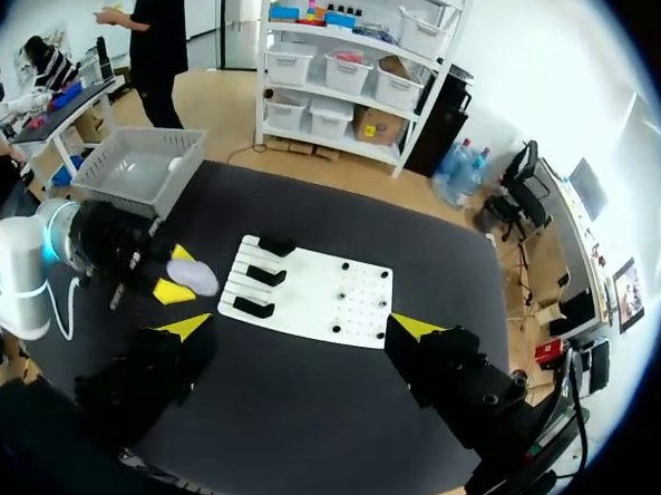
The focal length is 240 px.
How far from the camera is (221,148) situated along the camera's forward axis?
162.0 centimetres

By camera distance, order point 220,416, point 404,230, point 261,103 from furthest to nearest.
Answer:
point 261,103 > point 404,230 > point 220,416

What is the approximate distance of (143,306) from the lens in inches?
12.32

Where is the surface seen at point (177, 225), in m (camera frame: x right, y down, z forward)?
(-0.312, -0.042, 0.411)

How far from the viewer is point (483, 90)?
132.3 centimetres

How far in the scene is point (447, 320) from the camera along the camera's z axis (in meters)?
0.43

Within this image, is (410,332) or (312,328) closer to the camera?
(410,332)

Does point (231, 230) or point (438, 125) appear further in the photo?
point (438, 125)

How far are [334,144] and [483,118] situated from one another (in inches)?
54.83

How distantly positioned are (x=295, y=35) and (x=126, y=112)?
2330mm

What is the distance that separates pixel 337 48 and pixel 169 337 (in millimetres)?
1540

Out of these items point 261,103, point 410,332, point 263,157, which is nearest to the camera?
point 410,332

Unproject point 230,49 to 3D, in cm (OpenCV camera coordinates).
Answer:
(-139.8, -290.0, 229.8)

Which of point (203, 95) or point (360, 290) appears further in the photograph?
point (203, 95)

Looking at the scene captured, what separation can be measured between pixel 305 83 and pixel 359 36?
48.3cm

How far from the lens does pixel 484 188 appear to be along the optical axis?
213.6cm

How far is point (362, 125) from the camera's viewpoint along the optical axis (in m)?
1.58

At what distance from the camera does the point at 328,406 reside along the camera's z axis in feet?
1.03

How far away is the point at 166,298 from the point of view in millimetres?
194

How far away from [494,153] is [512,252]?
96.2 centimetres

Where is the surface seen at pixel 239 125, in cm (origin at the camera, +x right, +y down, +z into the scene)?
(-81.4, -110.9, 181.9)

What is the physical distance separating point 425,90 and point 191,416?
1997 mm

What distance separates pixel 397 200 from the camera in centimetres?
170.9
